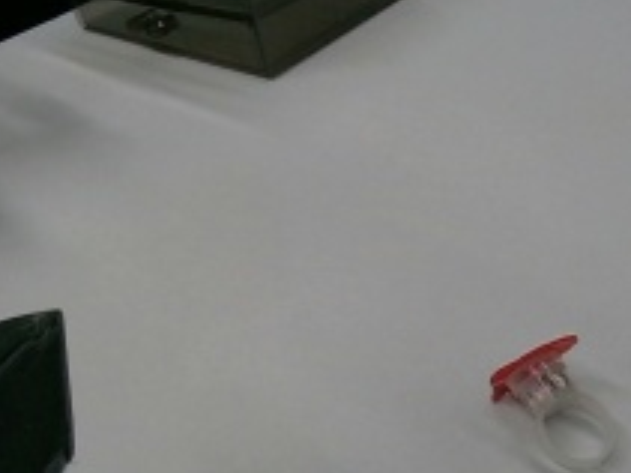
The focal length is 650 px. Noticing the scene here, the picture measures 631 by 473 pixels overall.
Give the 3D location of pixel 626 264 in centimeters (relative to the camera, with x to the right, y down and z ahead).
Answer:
(10.1, 0.9, 21.0)

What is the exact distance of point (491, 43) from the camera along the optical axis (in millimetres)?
353

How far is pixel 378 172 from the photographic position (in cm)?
28.3

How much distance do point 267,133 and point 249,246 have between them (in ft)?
0.291

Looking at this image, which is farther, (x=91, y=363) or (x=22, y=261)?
(x=22, y=261)

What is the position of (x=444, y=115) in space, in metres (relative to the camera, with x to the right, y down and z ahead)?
(0.060, -0.056, 0.306)

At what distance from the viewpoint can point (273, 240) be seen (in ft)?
0.865

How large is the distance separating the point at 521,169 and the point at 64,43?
1.305 ft

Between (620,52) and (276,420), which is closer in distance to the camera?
(276,420)

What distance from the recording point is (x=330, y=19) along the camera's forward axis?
0.401m

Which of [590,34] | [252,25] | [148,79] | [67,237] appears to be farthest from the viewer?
[148,79]

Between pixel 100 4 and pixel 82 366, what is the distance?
34.1cm

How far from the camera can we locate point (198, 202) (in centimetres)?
29.8

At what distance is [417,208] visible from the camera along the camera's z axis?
25.8 centimetres

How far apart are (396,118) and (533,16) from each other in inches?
4.61

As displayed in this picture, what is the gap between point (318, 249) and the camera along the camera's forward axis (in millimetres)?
252

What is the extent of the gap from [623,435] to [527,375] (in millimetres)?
28

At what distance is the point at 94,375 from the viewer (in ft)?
0.748

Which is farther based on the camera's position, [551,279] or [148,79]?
[148,79]

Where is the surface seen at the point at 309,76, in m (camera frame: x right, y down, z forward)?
(-0.003, -0.089, 0.372)

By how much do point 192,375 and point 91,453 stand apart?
0.040m

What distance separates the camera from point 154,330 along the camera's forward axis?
23.9 cm

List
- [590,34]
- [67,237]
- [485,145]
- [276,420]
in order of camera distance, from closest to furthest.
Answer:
[276,420] → [485,145] → [67,237] → [590,34]
